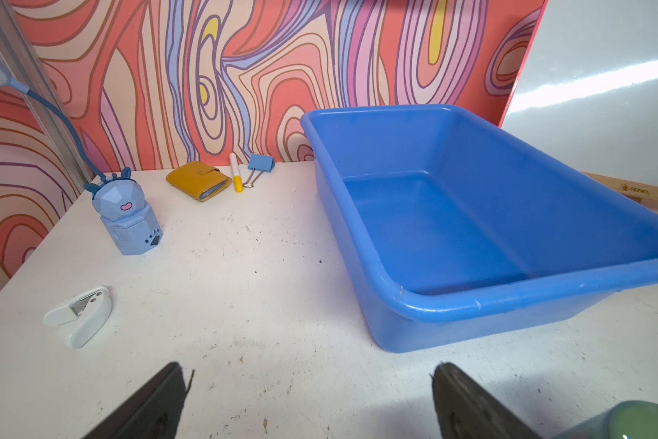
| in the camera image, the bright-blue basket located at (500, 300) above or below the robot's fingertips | above |
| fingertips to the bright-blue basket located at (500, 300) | 16.1 cm |
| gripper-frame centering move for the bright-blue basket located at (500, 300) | 13.5 cm right, 3.7 cm down |
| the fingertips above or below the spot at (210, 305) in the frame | below |
